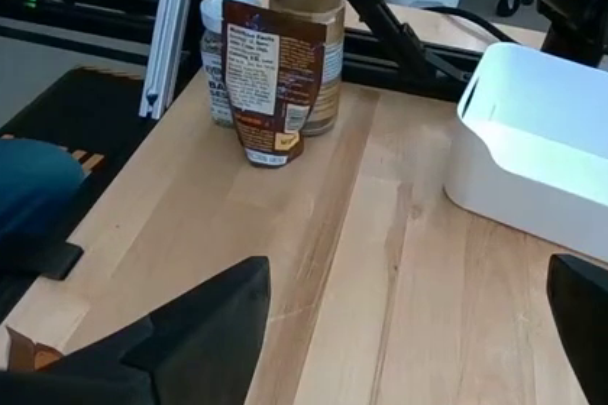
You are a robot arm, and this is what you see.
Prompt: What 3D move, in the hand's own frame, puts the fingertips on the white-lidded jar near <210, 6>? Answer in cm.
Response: It's 12.3 cm to the left, 6.5 cm up and 27.3 cm forward.

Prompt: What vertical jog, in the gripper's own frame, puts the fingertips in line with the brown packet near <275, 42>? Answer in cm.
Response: The up/down move of the end effector in its own frame that lines it up with the brown packet near <275, 42> is 4.1 cm up.

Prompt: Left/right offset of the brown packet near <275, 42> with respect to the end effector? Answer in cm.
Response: It's 7.3 cm to the left.

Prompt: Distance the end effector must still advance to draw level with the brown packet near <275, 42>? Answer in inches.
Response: Approx. 10.0 in.

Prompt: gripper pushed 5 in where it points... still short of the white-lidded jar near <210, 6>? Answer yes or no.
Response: Yes

